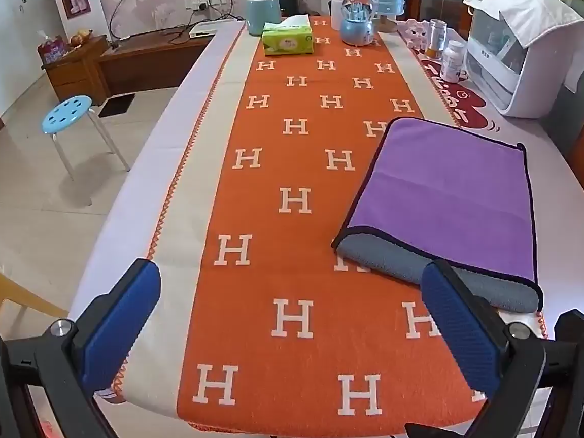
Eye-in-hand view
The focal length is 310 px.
1. What's the distance to the purple towel from the camera position? (in inches)
~16.9 inches
2. will need to grip the tissue pack, how wide is it
(in inches)
~5.1 inches
3. If I drew a straight line from the purple towel at <445, 193> to the tissue pack at <290, 37>, how long would it be? (in inches)
~21.8 inches
